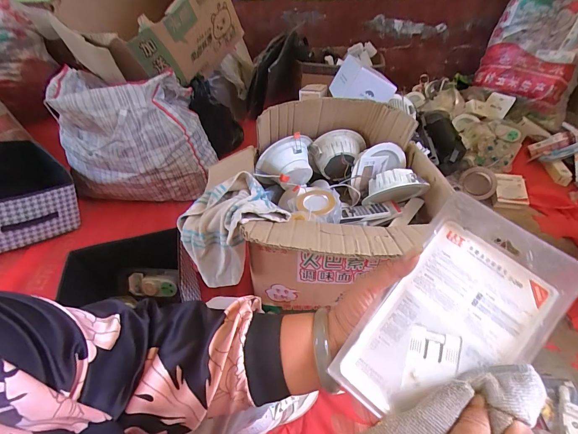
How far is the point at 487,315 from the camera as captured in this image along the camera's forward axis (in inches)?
11.12

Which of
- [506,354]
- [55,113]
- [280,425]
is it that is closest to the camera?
[506,354]

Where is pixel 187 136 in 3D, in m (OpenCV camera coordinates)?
(-0.380, -0.300, 1.211)

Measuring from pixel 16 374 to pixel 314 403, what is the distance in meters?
0.68

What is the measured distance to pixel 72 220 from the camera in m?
1.20

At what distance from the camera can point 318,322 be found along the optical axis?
311 millimetres

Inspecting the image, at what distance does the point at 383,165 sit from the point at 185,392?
737mm

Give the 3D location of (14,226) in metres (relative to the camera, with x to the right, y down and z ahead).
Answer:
(-0.894, 0.032, 1.053)

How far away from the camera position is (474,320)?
0.28m

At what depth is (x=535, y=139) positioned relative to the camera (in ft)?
4.88

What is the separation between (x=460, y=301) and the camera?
0.29 metres

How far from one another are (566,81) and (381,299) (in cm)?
180.1

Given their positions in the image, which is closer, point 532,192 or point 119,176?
point 119,176

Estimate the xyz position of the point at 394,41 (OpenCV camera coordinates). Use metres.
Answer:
(0.569, -0.945, 1.746)

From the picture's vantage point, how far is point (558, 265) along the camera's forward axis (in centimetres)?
27.7

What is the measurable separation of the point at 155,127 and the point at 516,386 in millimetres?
1142

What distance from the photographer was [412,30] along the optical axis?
166.8 cm

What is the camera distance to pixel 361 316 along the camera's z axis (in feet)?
0.93

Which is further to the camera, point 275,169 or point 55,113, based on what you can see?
point 55,113

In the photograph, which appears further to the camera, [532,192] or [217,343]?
[532,192]

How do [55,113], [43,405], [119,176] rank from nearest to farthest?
[43,405] < [55,113] < [119,176]

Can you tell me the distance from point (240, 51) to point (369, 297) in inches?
68.15

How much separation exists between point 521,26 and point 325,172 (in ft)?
4.31
